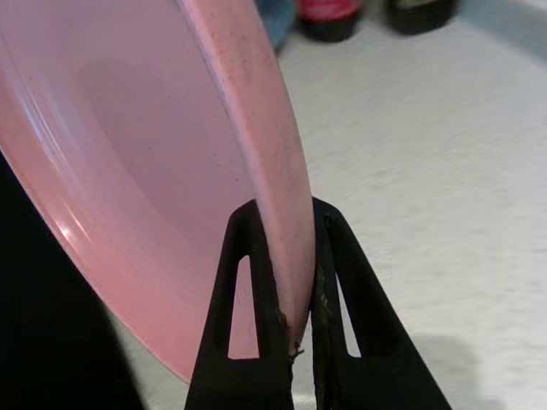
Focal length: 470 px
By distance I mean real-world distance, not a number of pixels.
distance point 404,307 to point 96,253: 0.193 m
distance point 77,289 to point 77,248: 0.107 m
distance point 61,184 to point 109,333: 0.114 m
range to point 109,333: 0.295 m
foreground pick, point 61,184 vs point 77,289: point 61,184
